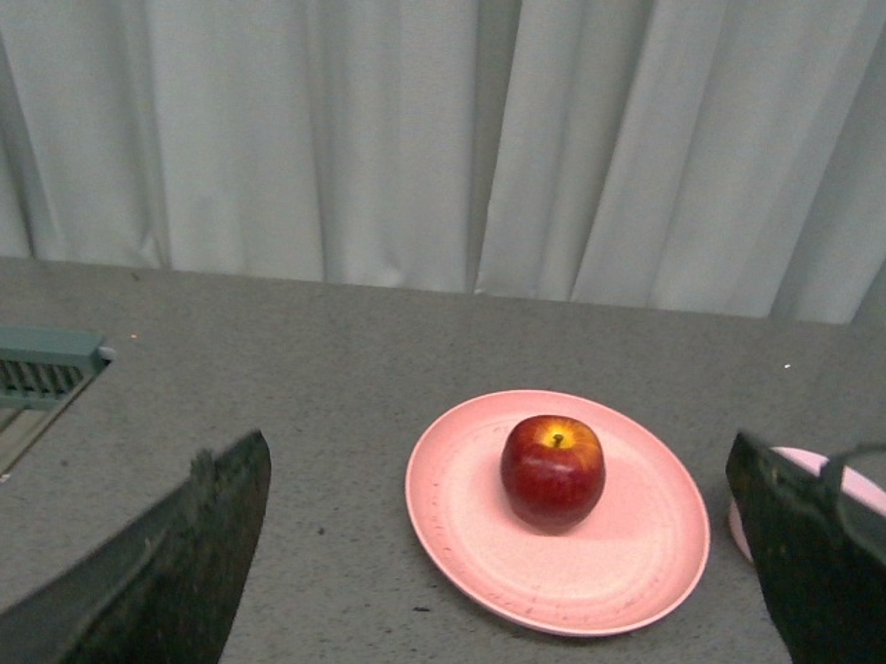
Query: Which way, and how far, should the hand shift sideways to be centered on the apple at pixel (553, 472) in mm?
Result: right by 67 mm
Query: how about the apple at pixel (553, 472), up or down from the gripper axis in the gripper cam?
Result: down
Query: What vertical correction in the tool frame aligns the tool tip with the plate at pixel (471, 533) in mm?
Result: down by 263 mm
Query: how far forward along the gripper's axis is the apple at pixel (553, 472) relative to the finger tips
Give it in mm.
Result: 205 mm
Query: How far ahead, along the approach direction, is the plate at pixel (471, 533) from the gripper fingers in mm?
Result: 205 mm
